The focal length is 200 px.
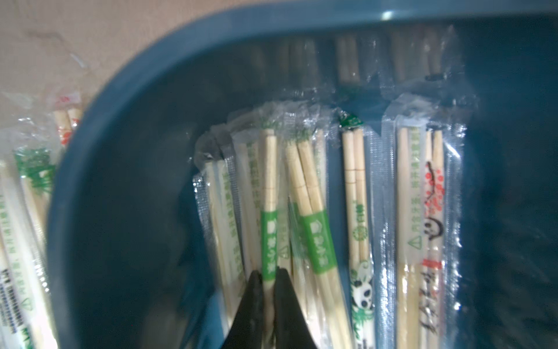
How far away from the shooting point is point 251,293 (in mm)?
77

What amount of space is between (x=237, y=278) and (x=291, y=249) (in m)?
0.029

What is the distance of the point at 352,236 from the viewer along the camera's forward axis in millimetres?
95

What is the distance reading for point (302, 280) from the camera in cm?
9.4

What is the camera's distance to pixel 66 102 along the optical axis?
0.311 feet

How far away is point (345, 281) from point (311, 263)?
26mm

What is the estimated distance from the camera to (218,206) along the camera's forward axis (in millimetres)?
90

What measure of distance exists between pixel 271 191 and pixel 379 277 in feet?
0.242

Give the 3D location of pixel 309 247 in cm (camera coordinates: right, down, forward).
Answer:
(1.7, 3.3, 8.9)

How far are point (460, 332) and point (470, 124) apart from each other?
0.102 metres

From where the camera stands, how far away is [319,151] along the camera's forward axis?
0.298ft

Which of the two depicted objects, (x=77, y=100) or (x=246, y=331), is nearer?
(x=246, y=331)

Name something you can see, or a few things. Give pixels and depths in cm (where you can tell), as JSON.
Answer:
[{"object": "paired disposable chopsticks", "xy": [356, 193], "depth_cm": 9.3}, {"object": "tabletop", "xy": [90, 36], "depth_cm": 9.2}, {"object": "teal storage box", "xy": [126, 99]}]

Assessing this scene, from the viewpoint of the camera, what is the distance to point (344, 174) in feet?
0.308

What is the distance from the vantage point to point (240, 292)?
9.5cm

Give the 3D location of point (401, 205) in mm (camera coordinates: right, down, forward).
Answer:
(63, 16, 95)

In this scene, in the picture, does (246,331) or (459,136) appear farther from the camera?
(459,136)
